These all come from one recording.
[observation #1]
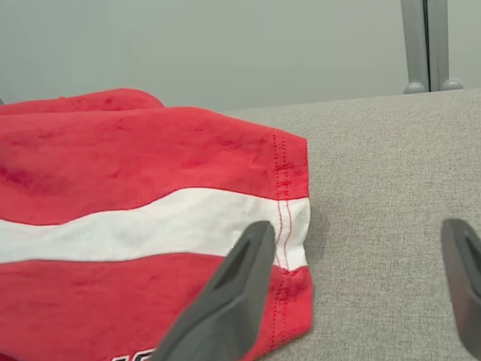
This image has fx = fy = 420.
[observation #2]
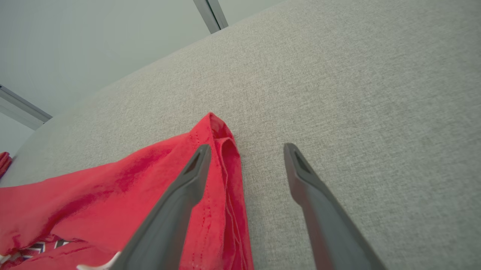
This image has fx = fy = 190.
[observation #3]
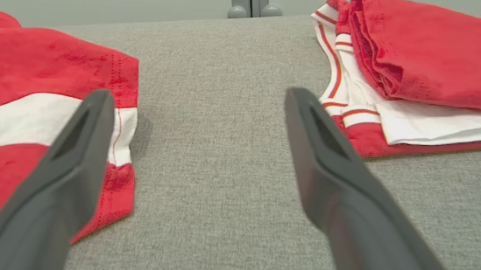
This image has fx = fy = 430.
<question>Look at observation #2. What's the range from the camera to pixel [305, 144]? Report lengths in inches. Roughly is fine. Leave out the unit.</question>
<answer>6</answer>
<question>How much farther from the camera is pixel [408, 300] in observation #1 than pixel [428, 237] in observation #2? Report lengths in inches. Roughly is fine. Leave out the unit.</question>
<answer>4</answer>
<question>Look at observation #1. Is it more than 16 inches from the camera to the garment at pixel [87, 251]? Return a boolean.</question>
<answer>false</answer>
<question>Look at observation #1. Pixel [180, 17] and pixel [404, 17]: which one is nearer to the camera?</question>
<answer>pixel [404, 17]</answer>
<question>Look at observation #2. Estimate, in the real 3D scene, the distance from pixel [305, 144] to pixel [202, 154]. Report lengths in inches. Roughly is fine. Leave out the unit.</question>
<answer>3</answer>
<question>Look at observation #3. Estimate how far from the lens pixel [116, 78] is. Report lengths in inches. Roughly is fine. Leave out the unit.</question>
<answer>11</answer>
